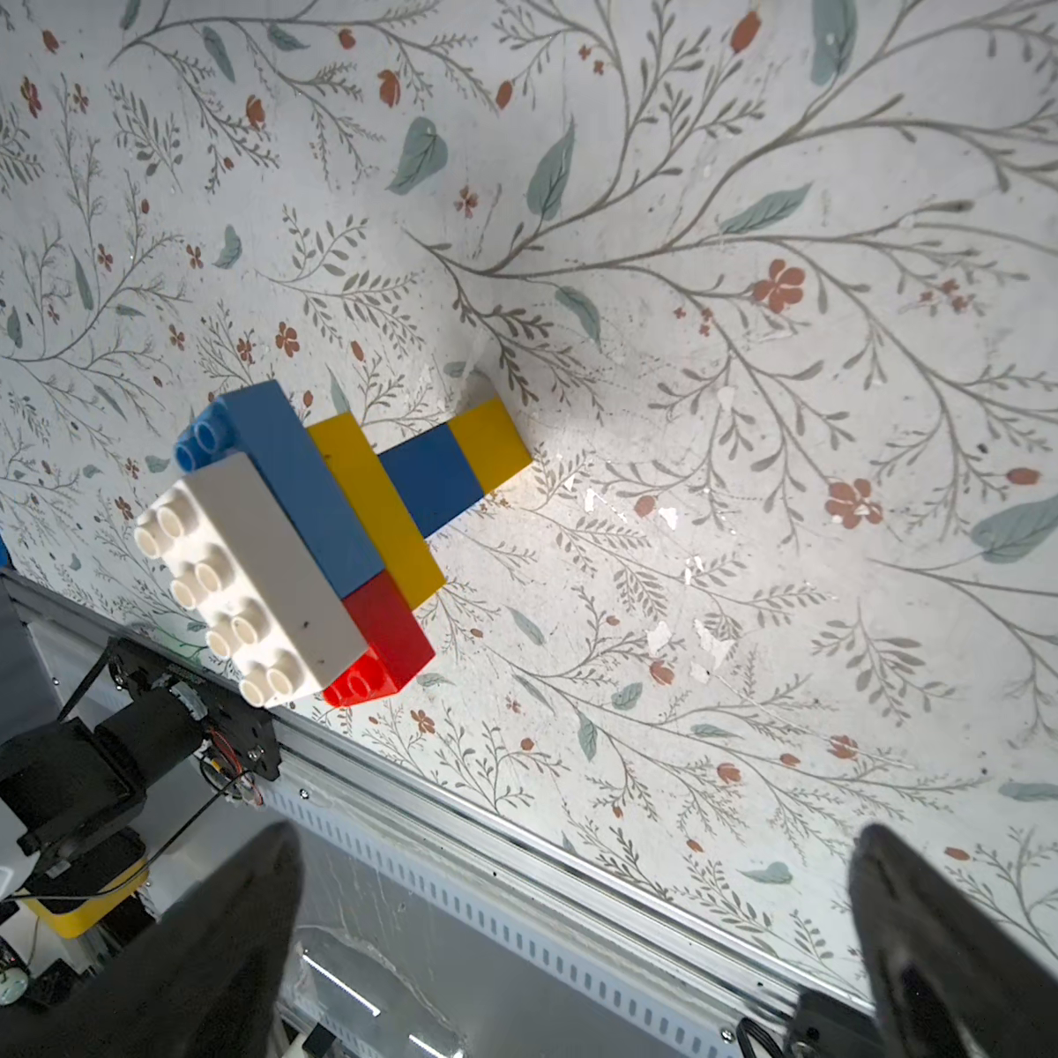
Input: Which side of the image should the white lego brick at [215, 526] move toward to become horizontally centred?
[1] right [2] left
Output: [1]
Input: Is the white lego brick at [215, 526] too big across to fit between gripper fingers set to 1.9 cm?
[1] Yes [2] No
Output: [1]
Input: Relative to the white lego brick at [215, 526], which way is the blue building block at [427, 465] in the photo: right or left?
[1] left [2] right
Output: [2]
